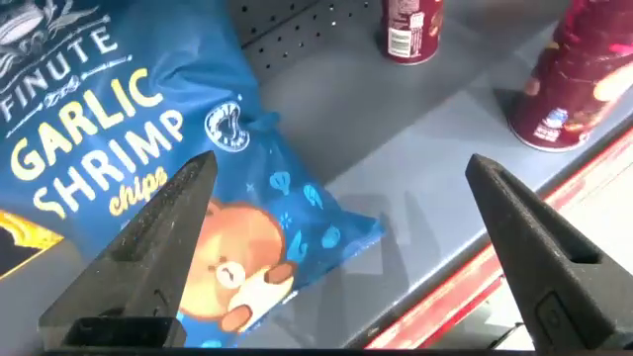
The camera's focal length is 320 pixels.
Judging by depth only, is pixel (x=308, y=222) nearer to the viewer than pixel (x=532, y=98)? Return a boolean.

True

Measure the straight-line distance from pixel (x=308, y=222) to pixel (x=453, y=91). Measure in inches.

8.9

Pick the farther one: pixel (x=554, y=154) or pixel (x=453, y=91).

pixel (x=453, y=91)

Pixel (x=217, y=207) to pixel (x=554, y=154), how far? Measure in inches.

11.5

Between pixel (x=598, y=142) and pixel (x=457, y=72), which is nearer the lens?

pixel (x=598, y=142)

